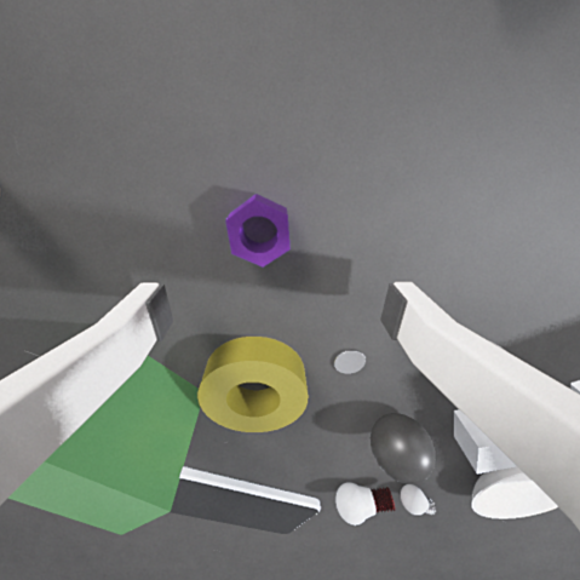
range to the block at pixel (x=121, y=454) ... 115 millimeters
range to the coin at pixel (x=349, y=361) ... 161 millimeters
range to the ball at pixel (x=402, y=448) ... 163 millimeters
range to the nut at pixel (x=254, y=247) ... 111 millimeters
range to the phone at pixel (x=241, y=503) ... 242 millimeters
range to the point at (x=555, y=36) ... 85 millimeters
